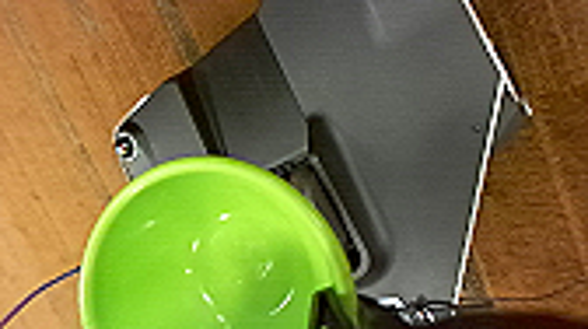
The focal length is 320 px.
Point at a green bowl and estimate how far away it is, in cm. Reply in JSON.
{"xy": [211, 250], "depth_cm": 15.8}
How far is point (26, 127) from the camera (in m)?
1.22
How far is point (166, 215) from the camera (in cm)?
14.6
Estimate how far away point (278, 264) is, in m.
0.15
